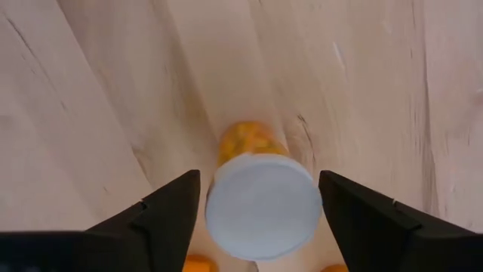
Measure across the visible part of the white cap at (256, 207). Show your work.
Actual size: about 4.4 cm
Edge pixels: (206, 207), (321, 207)
Apparent size = 321 - 206 = 115 px
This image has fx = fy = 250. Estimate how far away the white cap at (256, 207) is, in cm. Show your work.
Depth = focal length * actual size / apparent size = 250 * 4.4 / 115 = 9.6 cm
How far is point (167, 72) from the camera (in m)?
0.140
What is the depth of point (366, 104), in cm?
15.3
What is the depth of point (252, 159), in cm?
9.0
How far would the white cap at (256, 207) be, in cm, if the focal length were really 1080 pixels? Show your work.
Depth = focal length * actual size / apparent size = 1080 * 4.4 / 115 = 41.3 cm
